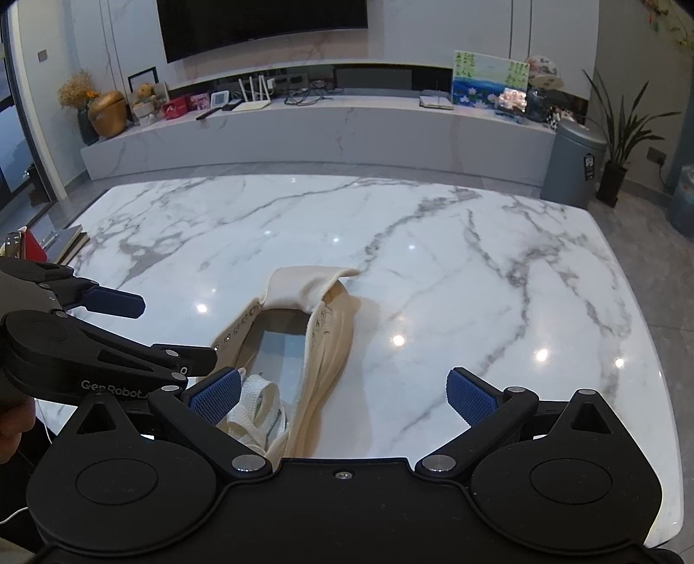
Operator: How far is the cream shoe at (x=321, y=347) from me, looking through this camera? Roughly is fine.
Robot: 26 centimeters
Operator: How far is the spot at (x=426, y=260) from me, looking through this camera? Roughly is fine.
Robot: 41 centimeters
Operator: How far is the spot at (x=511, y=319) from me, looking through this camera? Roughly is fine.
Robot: 33 centimeters
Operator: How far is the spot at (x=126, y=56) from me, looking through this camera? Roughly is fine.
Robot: 144 centimeters
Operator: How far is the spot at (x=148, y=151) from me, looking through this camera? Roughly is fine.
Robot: 172 centimeters
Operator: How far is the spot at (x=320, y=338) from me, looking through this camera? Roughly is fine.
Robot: 26 centimeters
